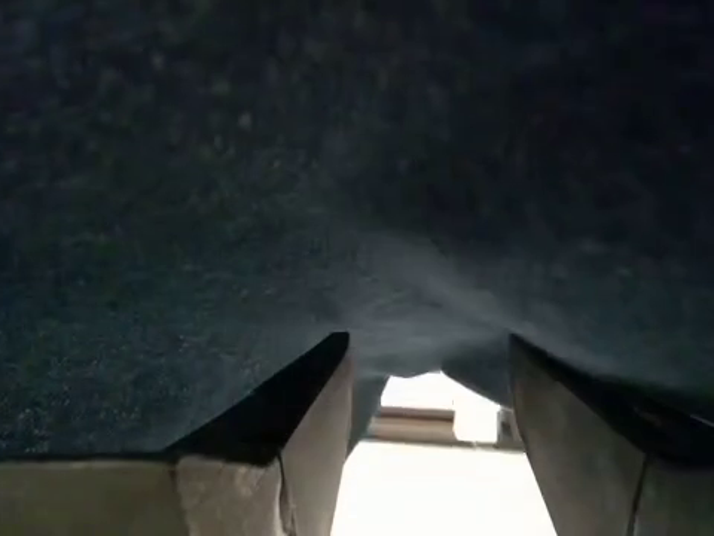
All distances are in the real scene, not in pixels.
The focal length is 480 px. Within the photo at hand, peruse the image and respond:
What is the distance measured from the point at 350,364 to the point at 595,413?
4.6cm

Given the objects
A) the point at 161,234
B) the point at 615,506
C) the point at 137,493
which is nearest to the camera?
the point at 137,493

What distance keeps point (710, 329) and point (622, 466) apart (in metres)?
0.028

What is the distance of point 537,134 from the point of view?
76 mm

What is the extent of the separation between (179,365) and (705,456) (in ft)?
0.324

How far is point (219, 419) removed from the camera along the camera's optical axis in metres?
0.067

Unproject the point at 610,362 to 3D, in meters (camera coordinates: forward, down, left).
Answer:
(0.081, 0.017, -0.045)

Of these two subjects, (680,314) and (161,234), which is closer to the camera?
(680,314)

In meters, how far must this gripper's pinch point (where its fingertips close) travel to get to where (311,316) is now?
0.029

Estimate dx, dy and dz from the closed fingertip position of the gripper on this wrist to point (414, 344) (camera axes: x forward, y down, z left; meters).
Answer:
(0.013, -0.001, 0.002)

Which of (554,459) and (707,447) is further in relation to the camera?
(554,459)

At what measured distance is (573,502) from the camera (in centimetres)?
7.4

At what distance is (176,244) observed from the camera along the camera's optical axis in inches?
4.00

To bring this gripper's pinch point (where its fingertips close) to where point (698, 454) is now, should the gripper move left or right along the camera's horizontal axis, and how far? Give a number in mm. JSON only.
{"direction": "right", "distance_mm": 24}

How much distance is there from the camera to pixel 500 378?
0.118 m

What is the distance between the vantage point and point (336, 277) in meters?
0.108

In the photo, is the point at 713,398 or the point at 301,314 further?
the point at 301,314

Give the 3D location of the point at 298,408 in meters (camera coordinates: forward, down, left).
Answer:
(0.069, 0.020, 0.008)

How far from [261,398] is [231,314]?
0.038m

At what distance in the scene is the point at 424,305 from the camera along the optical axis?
0.375 feet

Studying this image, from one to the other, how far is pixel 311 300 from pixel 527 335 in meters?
0.048

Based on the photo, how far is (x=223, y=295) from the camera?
106 mm

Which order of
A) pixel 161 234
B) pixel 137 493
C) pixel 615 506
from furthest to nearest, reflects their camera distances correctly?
1. pixel 161 234
2. pixel 615 506
3. pixel 137 493

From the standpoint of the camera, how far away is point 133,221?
0.099 m

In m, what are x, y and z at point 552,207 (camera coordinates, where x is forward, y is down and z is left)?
(0.079, -0.010, -0.033)
